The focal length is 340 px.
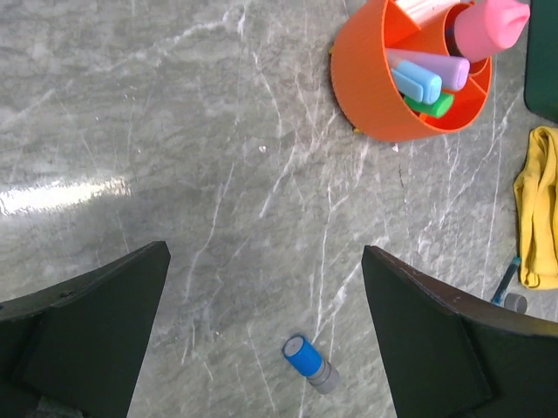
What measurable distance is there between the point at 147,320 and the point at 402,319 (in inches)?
3.58

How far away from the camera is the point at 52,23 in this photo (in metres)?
0.255

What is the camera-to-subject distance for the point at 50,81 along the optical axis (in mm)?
254

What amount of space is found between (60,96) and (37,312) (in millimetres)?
243

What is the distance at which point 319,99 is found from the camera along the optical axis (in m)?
0.363

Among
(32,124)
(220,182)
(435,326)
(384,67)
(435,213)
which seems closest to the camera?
(435,326)

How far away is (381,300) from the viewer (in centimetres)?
12.1

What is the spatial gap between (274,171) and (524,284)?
1.503 ft

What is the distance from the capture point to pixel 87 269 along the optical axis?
26.7 centimetres

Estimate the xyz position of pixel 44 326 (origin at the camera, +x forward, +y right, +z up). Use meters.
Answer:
(0.073, -0.050, -0.025)

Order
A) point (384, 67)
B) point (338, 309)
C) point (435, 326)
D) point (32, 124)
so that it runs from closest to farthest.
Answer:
point (435, 326) → point (32, 124) → point (384, 67) → point (338, 309)

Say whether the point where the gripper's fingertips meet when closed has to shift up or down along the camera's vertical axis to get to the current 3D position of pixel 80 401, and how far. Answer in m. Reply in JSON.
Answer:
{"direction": "down", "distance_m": 0.031}

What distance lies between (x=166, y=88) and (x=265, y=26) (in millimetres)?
121

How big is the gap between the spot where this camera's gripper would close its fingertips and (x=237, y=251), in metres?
0.178

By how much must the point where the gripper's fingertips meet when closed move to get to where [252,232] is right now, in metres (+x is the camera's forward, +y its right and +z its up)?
(0.180, -0.019, -0.002)

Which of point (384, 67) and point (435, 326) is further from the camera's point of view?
point (384, 67)

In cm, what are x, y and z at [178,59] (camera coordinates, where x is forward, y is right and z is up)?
(29.6, -8.7, 13.3)

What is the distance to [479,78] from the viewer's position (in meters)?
0.343

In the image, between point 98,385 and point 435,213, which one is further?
point 435,213

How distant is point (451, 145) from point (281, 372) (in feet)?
1.182

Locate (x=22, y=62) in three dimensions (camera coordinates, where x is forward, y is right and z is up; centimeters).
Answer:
(24.7, -18.7, 10.9)

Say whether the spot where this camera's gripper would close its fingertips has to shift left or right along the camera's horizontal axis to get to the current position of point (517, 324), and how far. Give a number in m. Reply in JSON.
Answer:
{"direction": "right", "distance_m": 0.052}

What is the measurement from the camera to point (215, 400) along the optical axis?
1.034 feet

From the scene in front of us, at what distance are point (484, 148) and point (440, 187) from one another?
4.41 inches

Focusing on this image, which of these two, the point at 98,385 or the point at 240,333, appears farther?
the point at 240,333

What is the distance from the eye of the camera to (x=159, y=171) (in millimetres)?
290

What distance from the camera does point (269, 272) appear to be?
1.111ft
